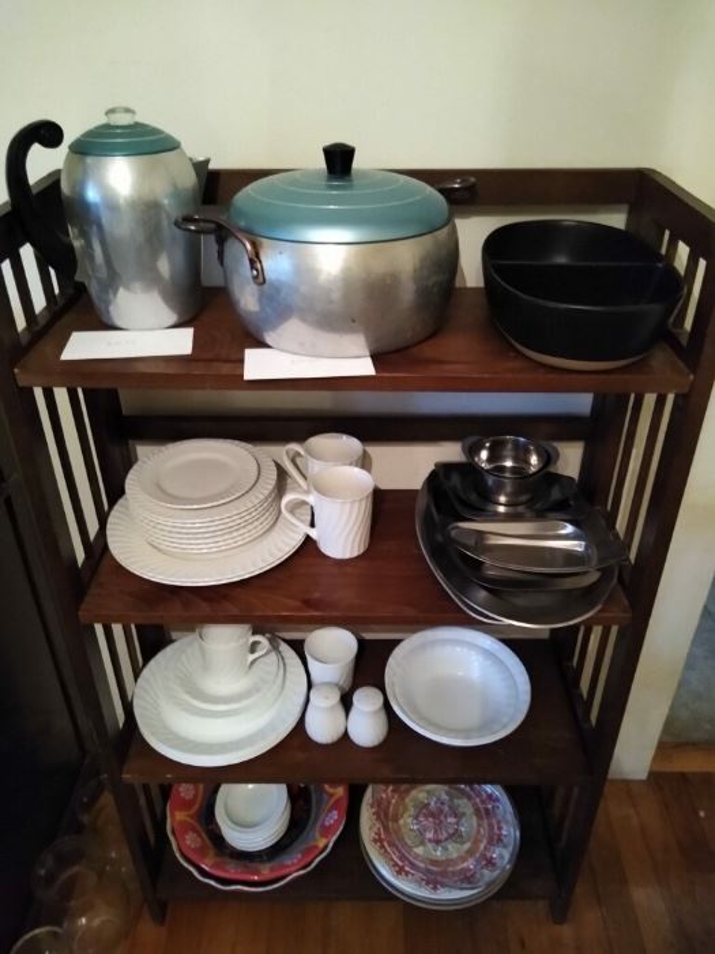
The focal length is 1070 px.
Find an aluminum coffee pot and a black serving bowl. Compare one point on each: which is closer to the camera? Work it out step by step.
Aluminum coffee pot: at (116, 218), depth ≈ 121.2 cm
Black serving bowl: at (578, 292), depth ≈ 134.6 cm
Compare the depths: 121.2 < 134.6
Closer to the camera: aluminum coffee pot
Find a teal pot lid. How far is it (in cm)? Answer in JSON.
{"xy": [338, 203], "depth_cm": 117.7}
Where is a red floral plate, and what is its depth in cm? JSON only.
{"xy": [277, 857], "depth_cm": 176.2}
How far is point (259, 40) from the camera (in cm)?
135.6
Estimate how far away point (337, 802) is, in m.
1.85
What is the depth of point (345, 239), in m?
1.16
